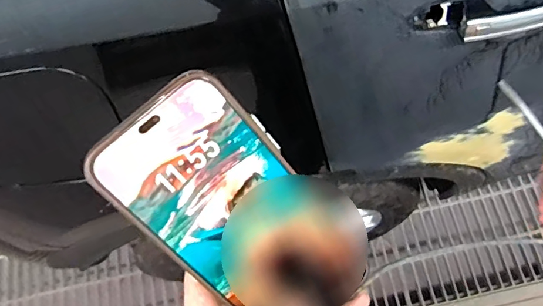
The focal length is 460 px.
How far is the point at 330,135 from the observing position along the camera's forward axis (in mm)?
595

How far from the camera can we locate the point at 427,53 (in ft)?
1.75

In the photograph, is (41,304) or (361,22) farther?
(41,304)

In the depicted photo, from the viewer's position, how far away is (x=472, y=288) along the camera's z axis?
1361mm

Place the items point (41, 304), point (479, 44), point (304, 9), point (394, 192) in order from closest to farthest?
point (304, 9) < point (479, 44) < point (394, 192) < point (41, 304)

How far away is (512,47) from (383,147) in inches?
8.23

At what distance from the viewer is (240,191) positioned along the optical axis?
24.4cm

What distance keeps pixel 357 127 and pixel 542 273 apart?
1107 millimetres

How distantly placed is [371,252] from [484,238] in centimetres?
36.3

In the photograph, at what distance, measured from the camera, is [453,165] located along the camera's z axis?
0.76 m

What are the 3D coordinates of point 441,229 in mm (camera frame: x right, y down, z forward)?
(549, 249, 1434)

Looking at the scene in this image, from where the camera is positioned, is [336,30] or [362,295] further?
[336,30]

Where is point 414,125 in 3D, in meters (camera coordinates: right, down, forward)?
(0.195, -0.037, 0.604)

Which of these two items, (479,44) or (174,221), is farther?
(479,44)

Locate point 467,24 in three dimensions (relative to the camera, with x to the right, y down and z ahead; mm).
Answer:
(213, -140, 477)

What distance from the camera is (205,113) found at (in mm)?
229

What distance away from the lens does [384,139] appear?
2.035 ft

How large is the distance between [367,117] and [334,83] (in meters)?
0.07

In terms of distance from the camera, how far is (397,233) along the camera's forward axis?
1439mm

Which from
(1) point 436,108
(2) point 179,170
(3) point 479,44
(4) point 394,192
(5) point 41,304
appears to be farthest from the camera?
(5) point 41,304

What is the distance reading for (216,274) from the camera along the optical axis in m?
0.25

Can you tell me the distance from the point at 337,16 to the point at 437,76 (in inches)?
6.45

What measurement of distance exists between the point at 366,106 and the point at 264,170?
0.36m
